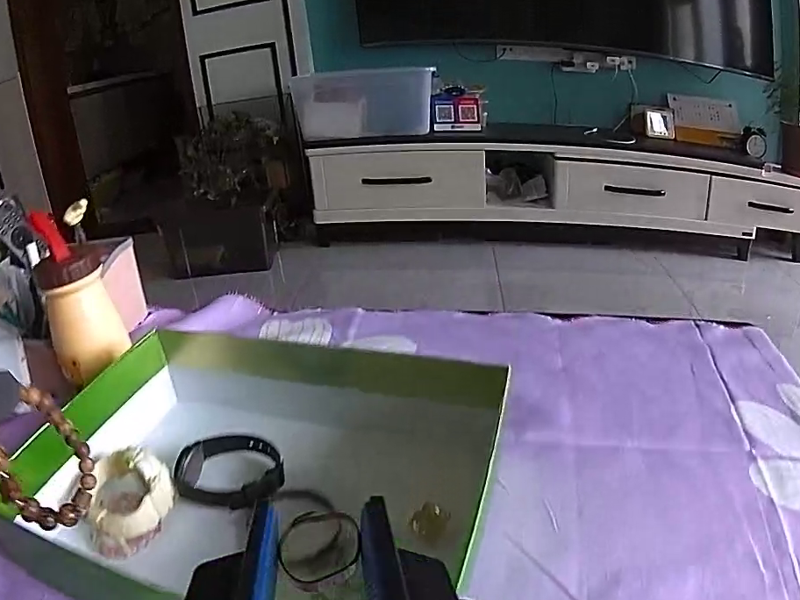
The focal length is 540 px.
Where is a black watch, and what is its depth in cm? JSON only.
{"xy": [191, 459], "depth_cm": 35.3}
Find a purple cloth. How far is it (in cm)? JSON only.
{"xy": [679, 503], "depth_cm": 29.3}
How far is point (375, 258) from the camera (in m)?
1.812
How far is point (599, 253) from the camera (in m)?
1.673
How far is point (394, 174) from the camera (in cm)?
172.1
